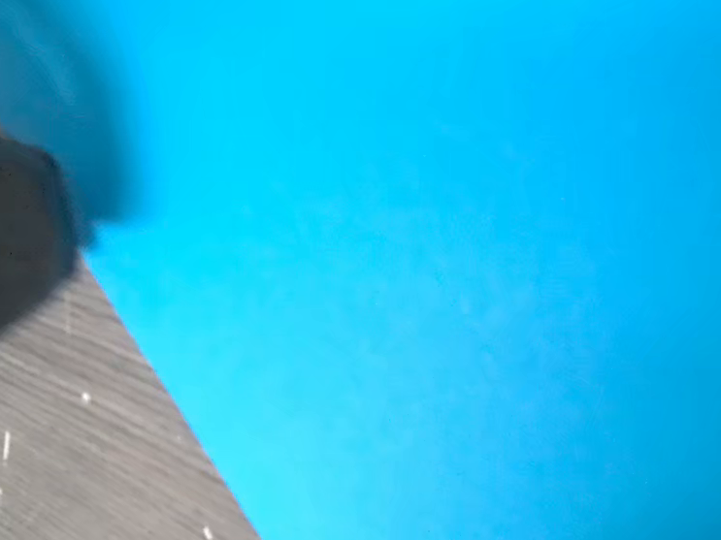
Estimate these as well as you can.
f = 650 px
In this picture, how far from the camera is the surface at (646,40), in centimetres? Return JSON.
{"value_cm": 4.8}

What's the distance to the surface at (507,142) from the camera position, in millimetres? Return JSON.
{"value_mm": 54}

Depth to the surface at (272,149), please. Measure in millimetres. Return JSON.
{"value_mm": 66}

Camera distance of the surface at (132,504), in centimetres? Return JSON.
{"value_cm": 12.3}

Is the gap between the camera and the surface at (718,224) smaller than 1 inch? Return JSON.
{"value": false}

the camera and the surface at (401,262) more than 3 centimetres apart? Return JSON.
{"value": true}

